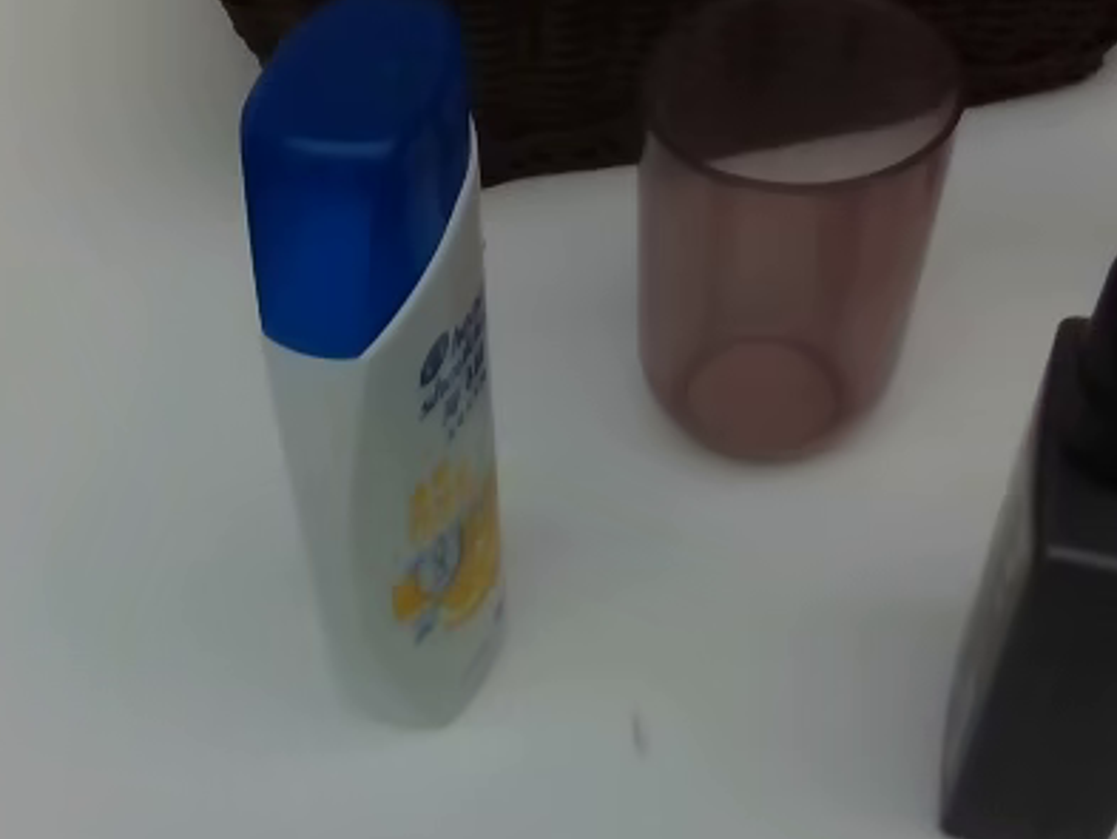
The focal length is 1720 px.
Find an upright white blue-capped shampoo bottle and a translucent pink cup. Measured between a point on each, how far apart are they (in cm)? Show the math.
Upright white blue-capped shampoo bottle: at (385, 362), depth ≈ 32.0 cm
Translucent pink cup: at (797, 220), depth ≈ 37.6 cm
Offset in the image plane ≈ 9.7 cm
Depth offset = 37.6 - 32.0 = 5.6 cm
Total distance = √(offset in the image plane² + depth offset²) = √(9.7² + 5.6²) = 11.2 cm
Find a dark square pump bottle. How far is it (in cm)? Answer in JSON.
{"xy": [1109, 618], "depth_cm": 30.5}
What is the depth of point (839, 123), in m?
0.405
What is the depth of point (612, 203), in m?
0.521
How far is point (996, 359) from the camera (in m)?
0.474
